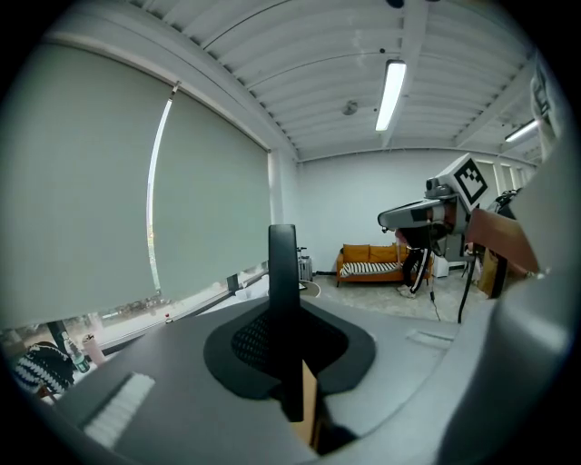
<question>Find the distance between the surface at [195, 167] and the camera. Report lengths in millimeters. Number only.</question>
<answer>1044</answer>
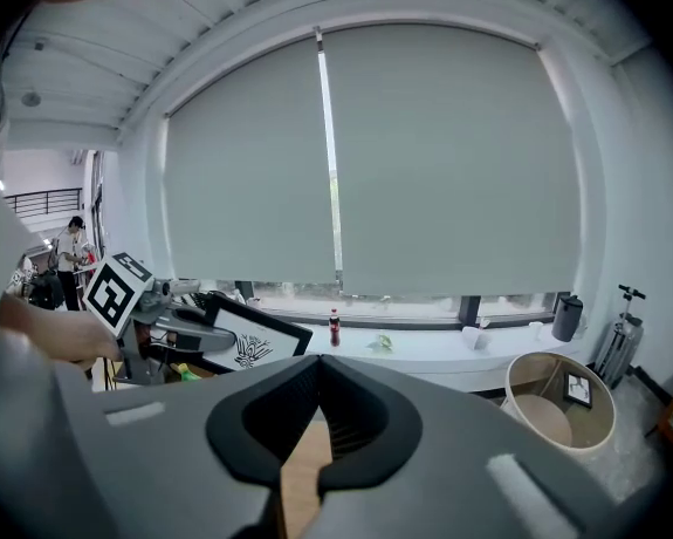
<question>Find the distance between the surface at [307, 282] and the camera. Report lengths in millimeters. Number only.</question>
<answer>1111</answer>
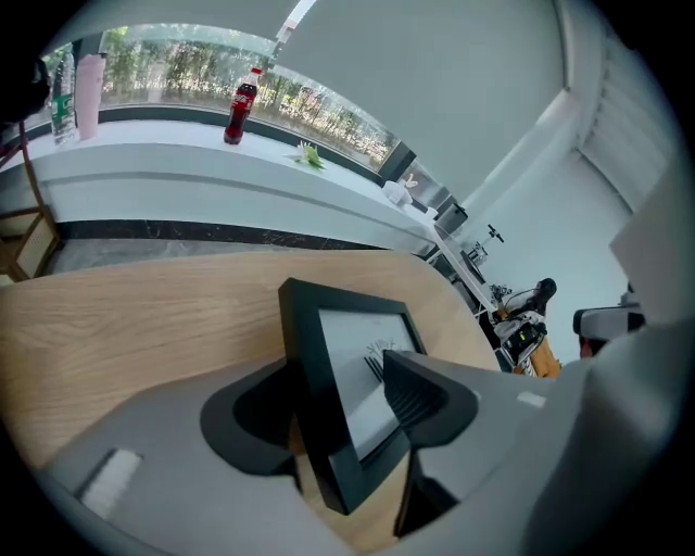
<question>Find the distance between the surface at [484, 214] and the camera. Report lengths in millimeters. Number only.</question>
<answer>1211</answer>
